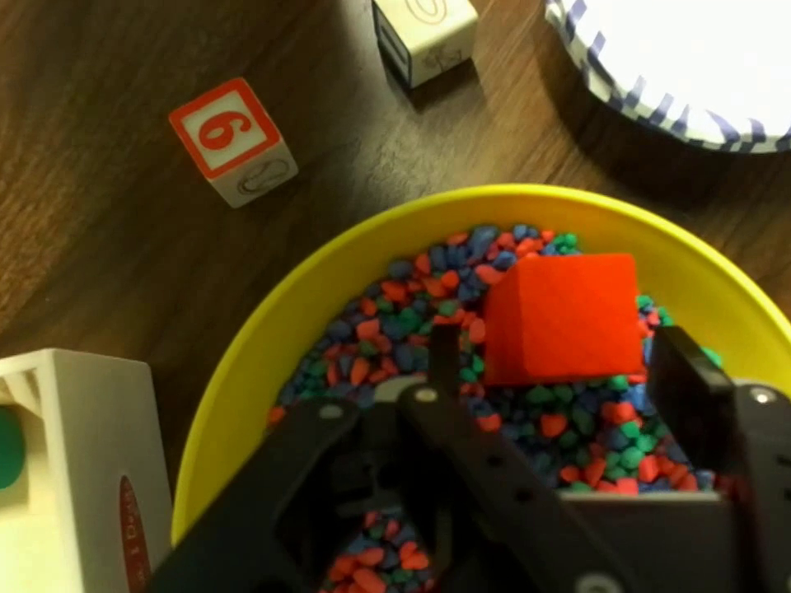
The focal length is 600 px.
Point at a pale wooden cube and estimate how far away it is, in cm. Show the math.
Position in the image: (428, 37)
Edges: (377, 44), (472, 44)
Size in the image = 472 - 377 = 95 px
Physical size ≈ 3.9 cm
Distance = focal length · physical size / size in the image = 600 · 3.9 / 95 = 24.6 cm
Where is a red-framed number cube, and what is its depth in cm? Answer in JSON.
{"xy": [236, 140], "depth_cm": 21.3}
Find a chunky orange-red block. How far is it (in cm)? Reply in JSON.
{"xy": [573, 318], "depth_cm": 14.4}
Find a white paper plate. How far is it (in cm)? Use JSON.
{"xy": [738, 58], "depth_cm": 25.2}
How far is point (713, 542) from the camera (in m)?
0.087
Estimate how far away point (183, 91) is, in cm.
24.8
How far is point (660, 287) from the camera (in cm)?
18.5
